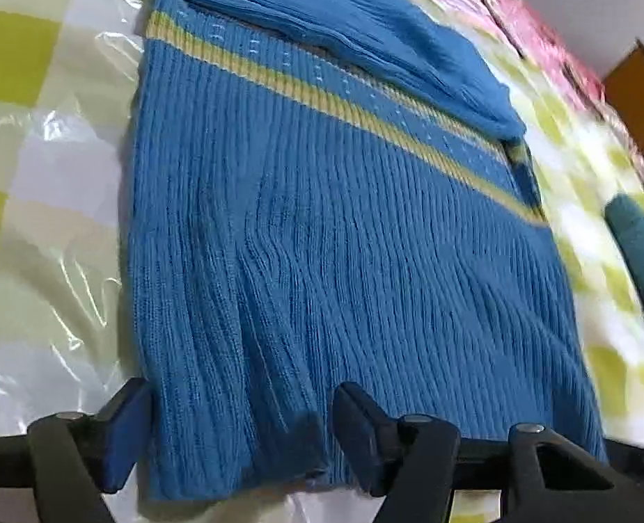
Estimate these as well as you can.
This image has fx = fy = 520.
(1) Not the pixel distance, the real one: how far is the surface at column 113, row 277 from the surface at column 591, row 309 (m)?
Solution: I get 0.380 metres.
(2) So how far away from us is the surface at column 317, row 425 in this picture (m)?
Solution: 0.172 metres from the camera.
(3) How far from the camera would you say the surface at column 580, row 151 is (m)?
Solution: Around 0.660 metres.
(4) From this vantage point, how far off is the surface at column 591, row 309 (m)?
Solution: The surface at column 591, row 309 sits about 0.398 metres away.
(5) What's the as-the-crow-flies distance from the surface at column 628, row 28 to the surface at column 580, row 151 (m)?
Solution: Approximately 2.023 metres.
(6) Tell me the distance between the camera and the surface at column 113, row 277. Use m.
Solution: Its depth is about 0.170 metres.
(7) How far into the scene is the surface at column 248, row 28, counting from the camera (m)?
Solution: That's 0.290 metres.
